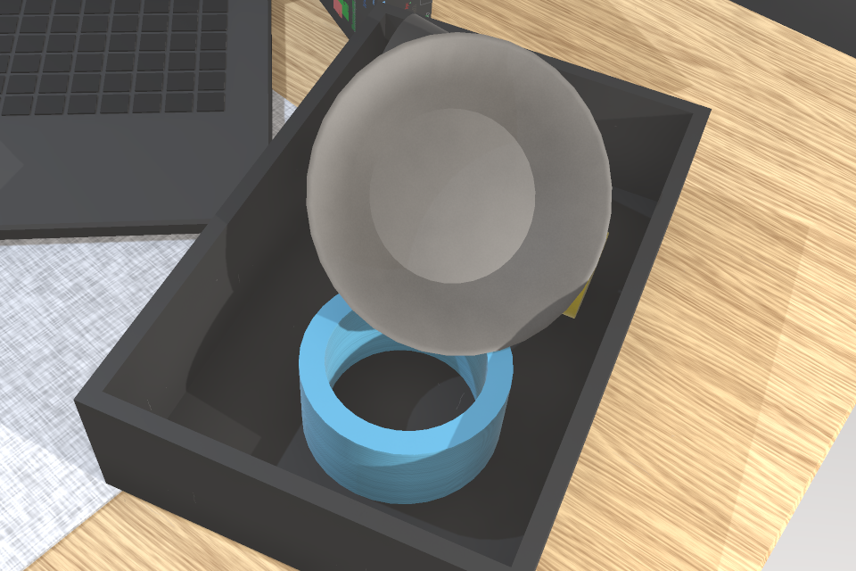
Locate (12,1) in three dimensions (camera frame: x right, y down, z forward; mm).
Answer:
(-272, -186, 683)

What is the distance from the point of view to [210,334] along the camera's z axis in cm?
52.5

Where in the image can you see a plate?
(458, 194)

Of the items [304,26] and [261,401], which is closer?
[261,401]

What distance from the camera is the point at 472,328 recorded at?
0.490m

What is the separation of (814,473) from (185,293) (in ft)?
1.053

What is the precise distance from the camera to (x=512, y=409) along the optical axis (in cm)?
52.6

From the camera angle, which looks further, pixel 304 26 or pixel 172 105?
pixel 304 26

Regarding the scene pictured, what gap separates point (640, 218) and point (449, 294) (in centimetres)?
17.0

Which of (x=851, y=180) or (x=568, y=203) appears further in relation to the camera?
(x=851, y=180)

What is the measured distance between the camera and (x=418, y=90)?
0.481 meters

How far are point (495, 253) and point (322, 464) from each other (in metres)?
0.130

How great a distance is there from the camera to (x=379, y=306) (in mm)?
475

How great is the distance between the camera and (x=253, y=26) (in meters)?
0.684

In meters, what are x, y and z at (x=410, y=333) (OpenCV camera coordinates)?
(-0.008, 0.022, 0.478)

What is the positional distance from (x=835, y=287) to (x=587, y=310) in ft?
0.488

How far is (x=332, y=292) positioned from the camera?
1.854 feet

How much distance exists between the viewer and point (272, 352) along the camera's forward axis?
0.539 meters
